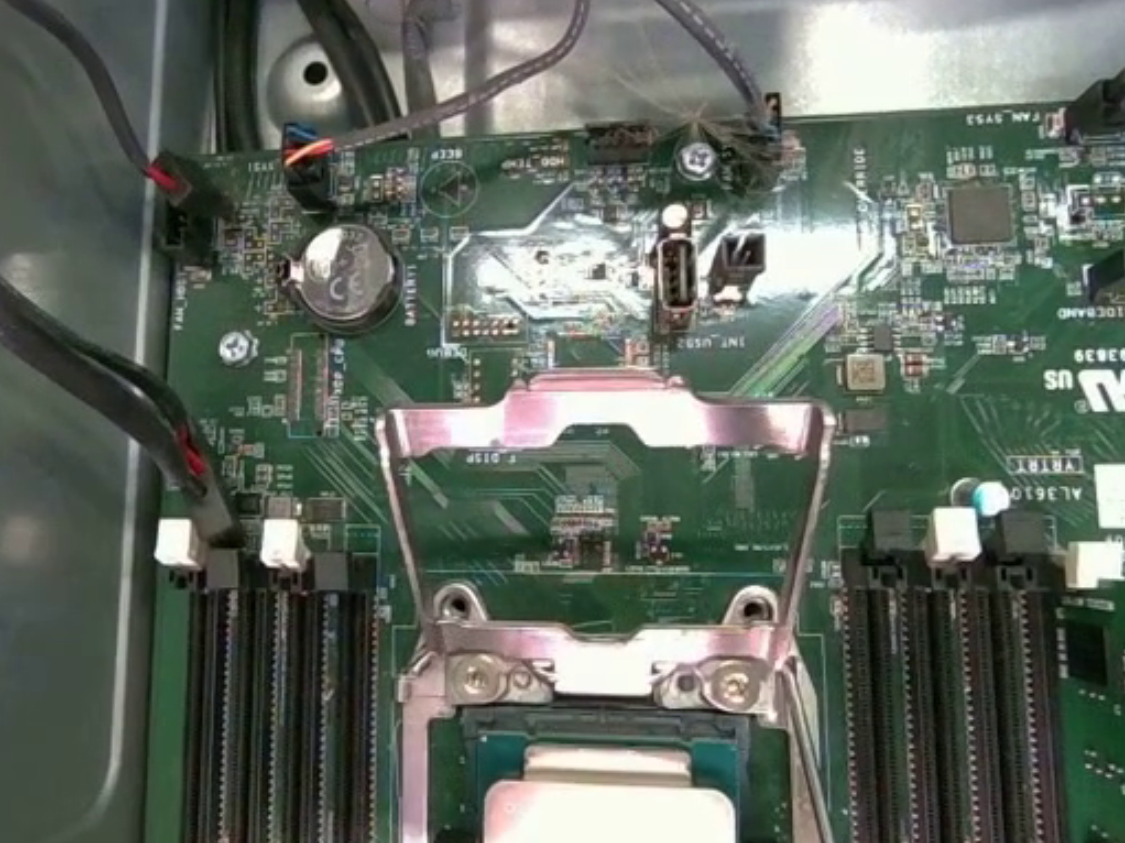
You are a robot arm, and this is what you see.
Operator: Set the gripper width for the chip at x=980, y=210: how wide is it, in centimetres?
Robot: 1.1 cm
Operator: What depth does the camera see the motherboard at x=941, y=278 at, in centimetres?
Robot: 16.3 cm
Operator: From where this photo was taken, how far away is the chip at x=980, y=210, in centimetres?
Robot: 16.4 cm
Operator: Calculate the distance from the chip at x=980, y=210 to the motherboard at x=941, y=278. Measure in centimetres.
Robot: 1.5 cm
